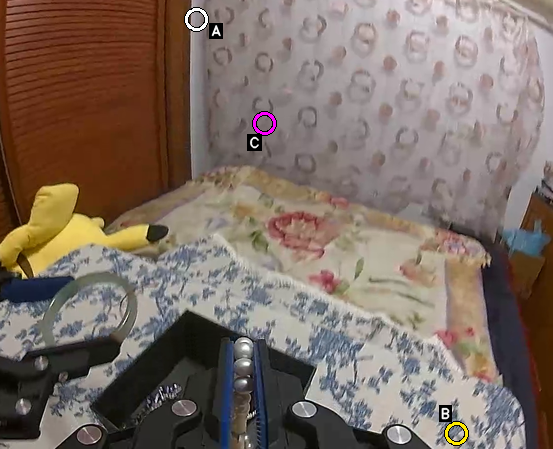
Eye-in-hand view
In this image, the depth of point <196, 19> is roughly 1.81 m.
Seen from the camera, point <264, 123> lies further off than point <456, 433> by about 1.86 m.
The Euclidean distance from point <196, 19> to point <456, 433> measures 2.46 m.
